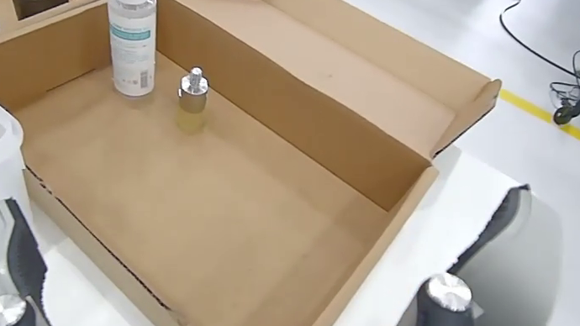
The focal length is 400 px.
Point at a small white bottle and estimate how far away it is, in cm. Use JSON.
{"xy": [133, 9], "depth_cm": 32.3}
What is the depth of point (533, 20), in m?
2.206
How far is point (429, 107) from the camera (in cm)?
43.0
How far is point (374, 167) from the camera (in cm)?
33.7
